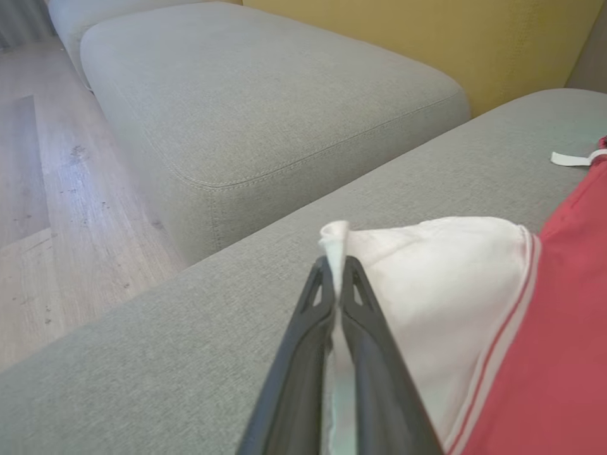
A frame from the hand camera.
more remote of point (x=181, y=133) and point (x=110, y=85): Point (x=110, y=85).
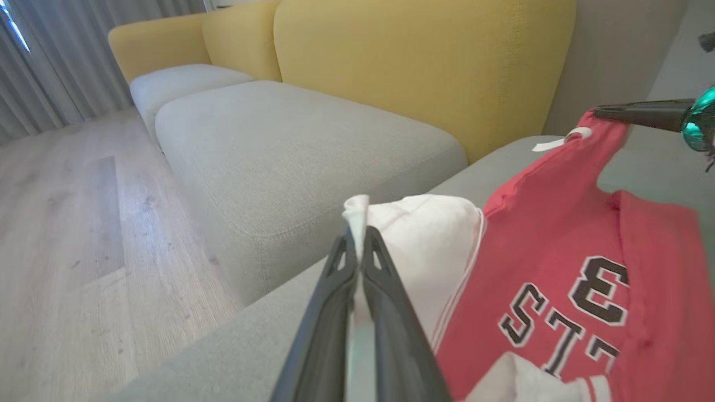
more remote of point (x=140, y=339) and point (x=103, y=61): Point (x=103, y=61).
